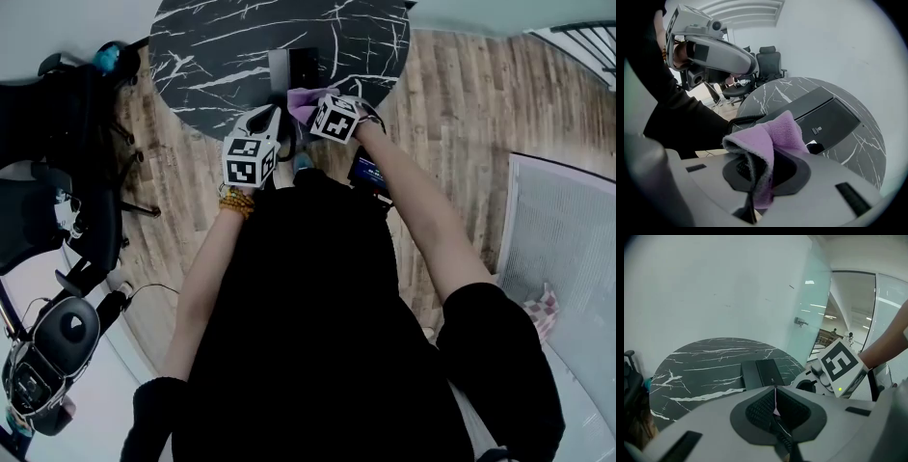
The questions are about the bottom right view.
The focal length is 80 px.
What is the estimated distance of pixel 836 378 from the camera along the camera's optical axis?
88mm

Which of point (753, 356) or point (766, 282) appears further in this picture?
point (766, 282)

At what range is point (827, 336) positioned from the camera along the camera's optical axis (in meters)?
3.33

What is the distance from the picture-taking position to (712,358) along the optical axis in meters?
0.37

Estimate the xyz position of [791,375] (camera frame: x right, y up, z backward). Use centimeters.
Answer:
(12.3, -13.4, -35.7)

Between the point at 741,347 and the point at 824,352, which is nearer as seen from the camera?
the point at 824,352

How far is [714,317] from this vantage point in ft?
1.91

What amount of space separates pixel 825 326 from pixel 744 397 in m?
5.18

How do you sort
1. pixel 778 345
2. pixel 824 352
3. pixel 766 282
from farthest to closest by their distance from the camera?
pixel 778 345, pixel 766 282, pixel 824 352

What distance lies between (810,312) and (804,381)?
126.6cm

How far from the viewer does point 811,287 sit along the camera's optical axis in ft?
2.88

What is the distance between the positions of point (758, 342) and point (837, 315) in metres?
4.67

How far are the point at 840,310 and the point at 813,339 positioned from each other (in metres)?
2.74

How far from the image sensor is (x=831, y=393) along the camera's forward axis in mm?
104

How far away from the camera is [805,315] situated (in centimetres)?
102.7

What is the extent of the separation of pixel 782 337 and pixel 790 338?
141mm

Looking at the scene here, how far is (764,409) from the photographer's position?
7.7 cm

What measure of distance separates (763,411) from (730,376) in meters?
0.26

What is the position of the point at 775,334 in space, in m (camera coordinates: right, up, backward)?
(0.112, 0.175, -0.940)

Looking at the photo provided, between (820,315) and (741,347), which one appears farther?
(820,315)

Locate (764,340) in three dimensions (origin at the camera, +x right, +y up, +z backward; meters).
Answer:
(-0.019, 0.093, -0.901)

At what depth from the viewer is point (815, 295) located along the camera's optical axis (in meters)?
0.97

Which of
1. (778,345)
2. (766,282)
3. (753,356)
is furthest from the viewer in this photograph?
(778,345)
